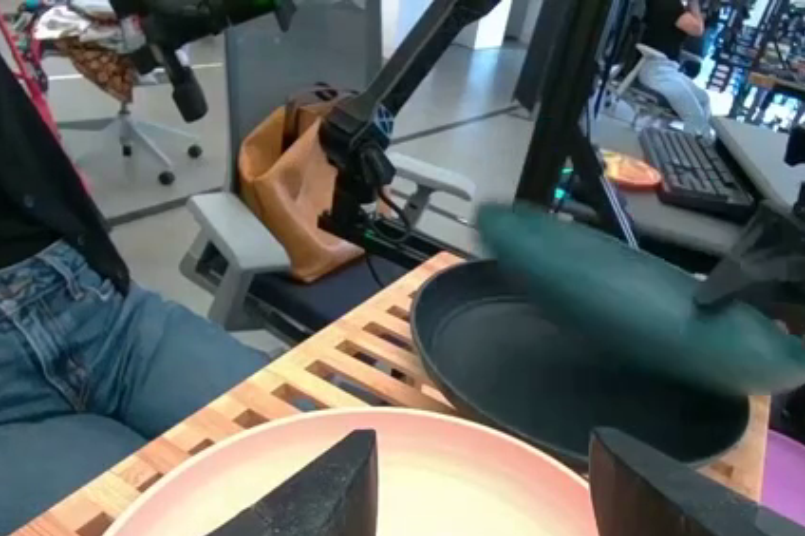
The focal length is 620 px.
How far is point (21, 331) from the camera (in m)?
0.544
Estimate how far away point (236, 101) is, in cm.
105.5
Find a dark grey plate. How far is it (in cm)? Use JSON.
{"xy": [561, 371], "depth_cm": 35.1}
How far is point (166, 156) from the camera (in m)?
2.186
